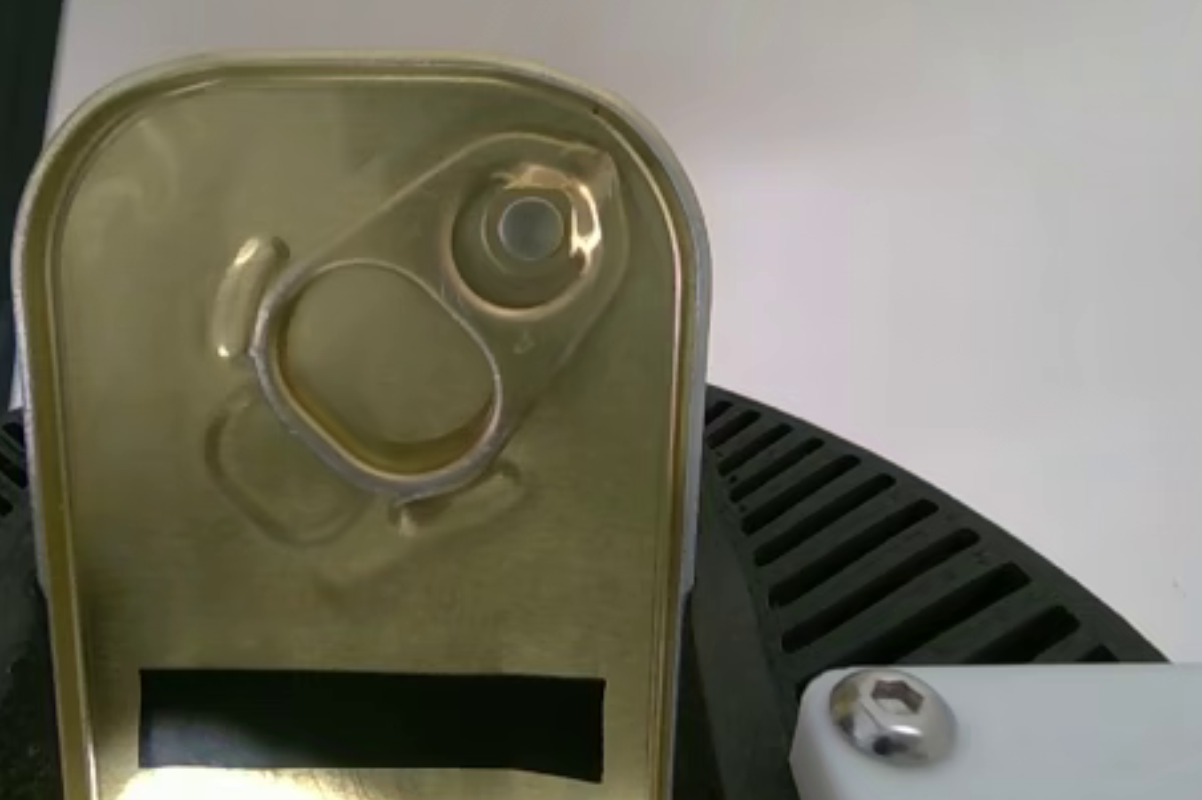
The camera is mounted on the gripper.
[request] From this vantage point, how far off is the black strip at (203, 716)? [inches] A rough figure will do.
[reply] 3in
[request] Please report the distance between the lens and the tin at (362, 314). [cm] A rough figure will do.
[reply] 8cm
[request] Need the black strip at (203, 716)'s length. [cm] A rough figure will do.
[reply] 4cm
